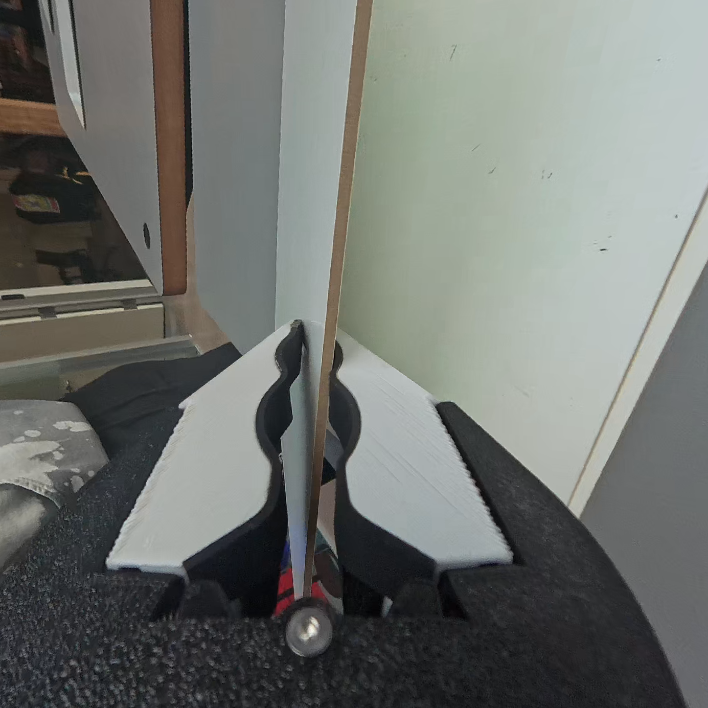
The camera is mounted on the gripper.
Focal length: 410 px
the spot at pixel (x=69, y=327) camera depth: 127.1 in
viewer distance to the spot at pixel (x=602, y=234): 5.7 in
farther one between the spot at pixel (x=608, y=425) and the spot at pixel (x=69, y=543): the spot at pixel (x=608, y=425)
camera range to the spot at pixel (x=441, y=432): 3.5 in
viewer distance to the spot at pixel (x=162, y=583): 2.2 in
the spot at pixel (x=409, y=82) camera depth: 7.7 in
